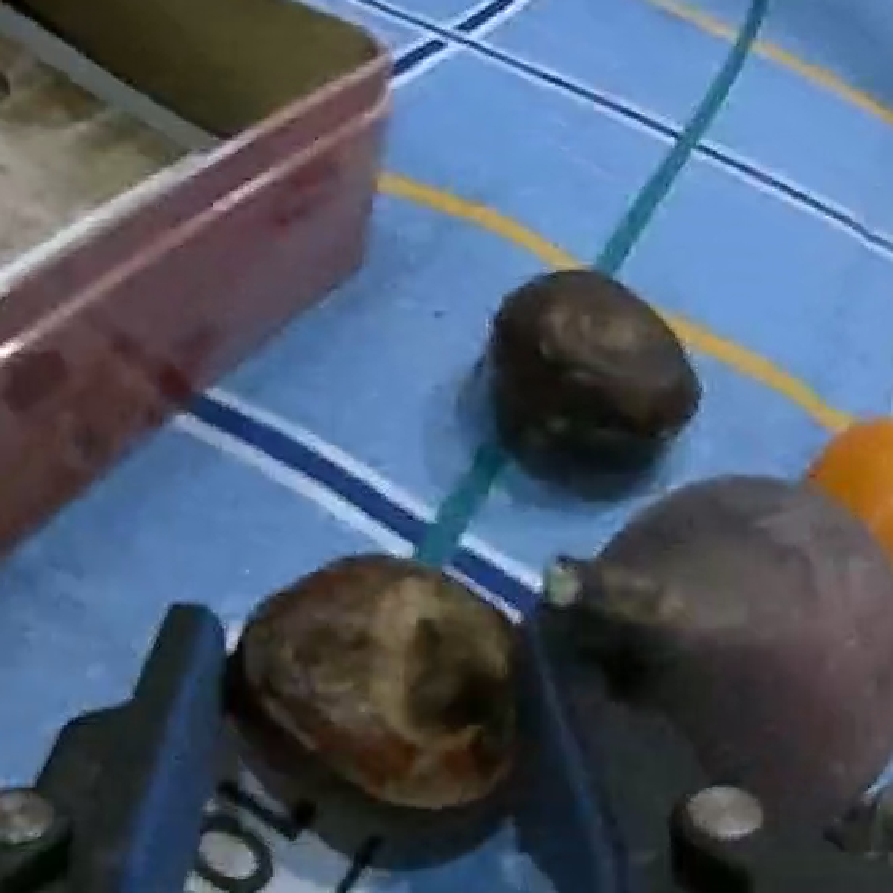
Suppose the dark brown fruit at (588, 371) stays put and the wrinkled brown fruit at (374, 701) gets nudged toward it. Seen from the camera, does the wrinkled brown fruit at (374, 701) slide right or left?
A: right
B: left
=> A
Ranked by vertical place in the image, with rank 1 nearest the top edge, which of the grey-purple fruit at (757, 636) or the dark brown fruit at (588, 371) has the higher-numbered rank?
A: the dark brown fruit
B: the grey-purple fruit
=> B
Splitting the image with a vertical line between the wrinkled brown fruit at (374, 701) and the dark brown fruit at (588, 371), is the dark brown fruit at (588, 371) in the right or left part?
A: left
B: right
=> B
If detections are sorted by top-left-origin y in descending order, which comes first, the dark brown fruit at (588, 371) or the grey-purple fruit at (757, 636)?
A: the grey-purple fruit
B: the dark brown fruit
=> A
To tow the grey-purple fruit at (757, 636) toward the nearer side edge of the picture, do you pull it left?
A: yes
B: no
=> B
Which would a tape measure from the camera show a bigger reading for, the dark brown fruit at (588, 371) or the wrinkled brown fruit at (374, 701)?
A: the wrinkled brown fruit
B: the dark brown fruit
=> B
